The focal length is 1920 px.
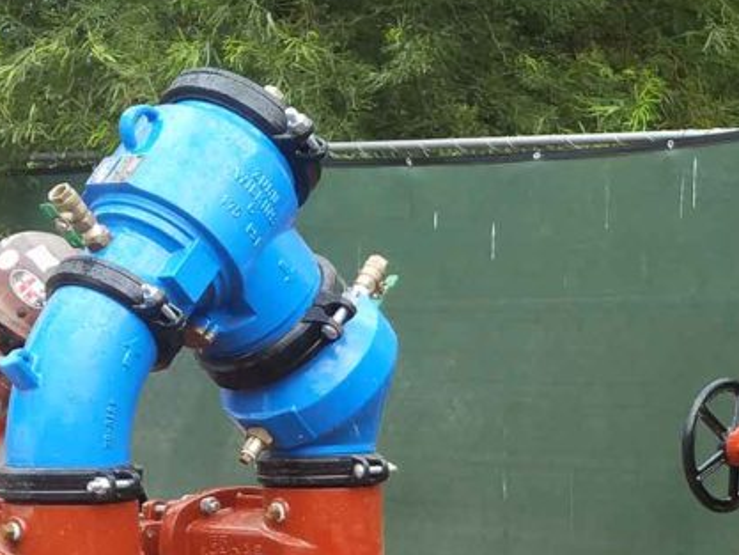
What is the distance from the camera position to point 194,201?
2.73 metres

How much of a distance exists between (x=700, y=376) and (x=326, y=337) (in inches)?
145

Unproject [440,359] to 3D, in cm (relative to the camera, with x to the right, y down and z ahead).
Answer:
(25, 29, 679)

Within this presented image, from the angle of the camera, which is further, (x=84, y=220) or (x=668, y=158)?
(x=668, y=158)

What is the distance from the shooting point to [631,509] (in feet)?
21.6

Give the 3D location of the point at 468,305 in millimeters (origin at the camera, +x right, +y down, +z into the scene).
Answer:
(342, 99, 6755)

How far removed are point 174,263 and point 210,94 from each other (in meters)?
0.31

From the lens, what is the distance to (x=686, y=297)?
652 centimetres

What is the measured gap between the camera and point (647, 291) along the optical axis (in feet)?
21.5

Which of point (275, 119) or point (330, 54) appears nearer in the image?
point (275, 119)

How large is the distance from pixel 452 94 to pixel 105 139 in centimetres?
177

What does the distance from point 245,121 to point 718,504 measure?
3236 mm

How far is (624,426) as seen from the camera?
258 inches

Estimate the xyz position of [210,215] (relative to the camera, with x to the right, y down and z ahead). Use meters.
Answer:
(-0.23, -0.09, 2.74)

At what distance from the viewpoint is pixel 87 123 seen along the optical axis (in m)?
7.09

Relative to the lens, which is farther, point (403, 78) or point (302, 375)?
point (403, 78)

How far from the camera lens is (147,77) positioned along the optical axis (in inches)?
272

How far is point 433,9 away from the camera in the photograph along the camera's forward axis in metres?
8.04

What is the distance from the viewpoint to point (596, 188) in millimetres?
6616

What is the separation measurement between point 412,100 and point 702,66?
1540mm

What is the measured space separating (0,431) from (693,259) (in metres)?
3.45
